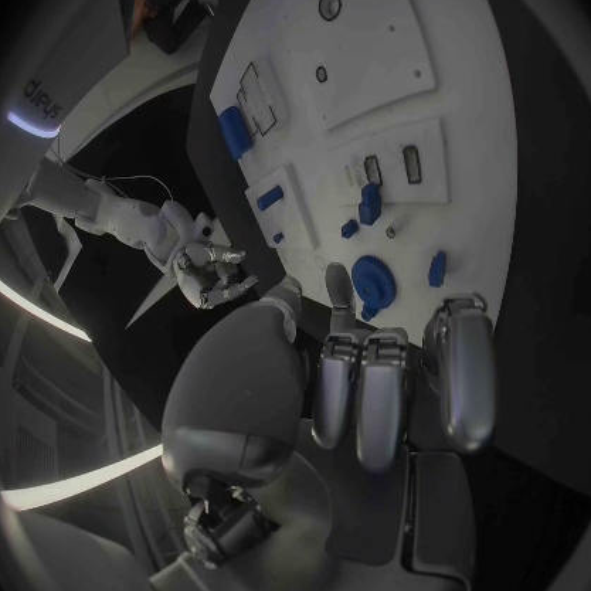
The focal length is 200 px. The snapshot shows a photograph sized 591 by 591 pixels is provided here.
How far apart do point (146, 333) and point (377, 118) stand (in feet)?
4.553

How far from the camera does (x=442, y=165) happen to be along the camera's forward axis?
10.0cm

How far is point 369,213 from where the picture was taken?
0.499ft

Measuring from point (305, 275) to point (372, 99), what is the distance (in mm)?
275

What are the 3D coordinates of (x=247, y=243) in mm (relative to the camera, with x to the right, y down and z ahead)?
(-137, -120, 538)

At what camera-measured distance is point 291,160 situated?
229 mm

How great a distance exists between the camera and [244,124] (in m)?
0.243

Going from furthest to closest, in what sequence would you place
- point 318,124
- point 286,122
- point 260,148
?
1. point 260,148
2. point 286,122
3. point 318,124

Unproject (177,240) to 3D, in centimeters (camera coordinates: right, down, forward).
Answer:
(-21.9, -8.4, 32.0)

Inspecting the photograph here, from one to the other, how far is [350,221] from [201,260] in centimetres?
24.0

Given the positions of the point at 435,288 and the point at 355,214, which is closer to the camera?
the point at 435,288

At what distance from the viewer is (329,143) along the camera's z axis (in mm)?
174

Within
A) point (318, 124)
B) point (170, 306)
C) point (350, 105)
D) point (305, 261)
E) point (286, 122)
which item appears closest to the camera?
point (350, 105)

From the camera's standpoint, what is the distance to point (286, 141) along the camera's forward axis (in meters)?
0.214

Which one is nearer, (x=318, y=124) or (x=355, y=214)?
(x=318, y=124)

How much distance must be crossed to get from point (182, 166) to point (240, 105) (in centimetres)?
110.2

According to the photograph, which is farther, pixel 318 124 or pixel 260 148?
pixel 260 148

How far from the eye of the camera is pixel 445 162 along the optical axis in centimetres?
10.0

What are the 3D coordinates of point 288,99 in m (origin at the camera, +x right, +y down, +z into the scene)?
(-0.011, -0.174, 0.175)

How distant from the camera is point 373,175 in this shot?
15.0 cm

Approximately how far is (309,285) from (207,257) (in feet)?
0.624

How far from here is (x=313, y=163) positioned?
0.204m

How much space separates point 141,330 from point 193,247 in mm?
1097
